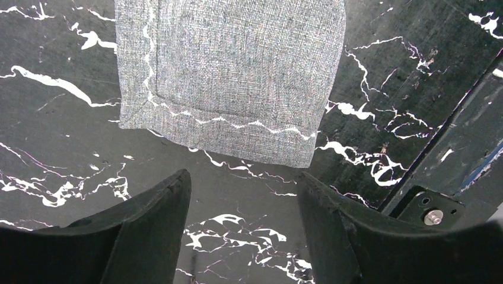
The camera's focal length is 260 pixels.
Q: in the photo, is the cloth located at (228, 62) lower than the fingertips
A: No.
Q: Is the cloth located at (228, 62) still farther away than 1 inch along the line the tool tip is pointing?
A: Yes.
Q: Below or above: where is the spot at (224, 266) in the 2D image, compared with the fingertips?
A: Below.
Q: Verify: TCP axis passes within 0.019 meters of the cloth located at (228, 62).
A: No.
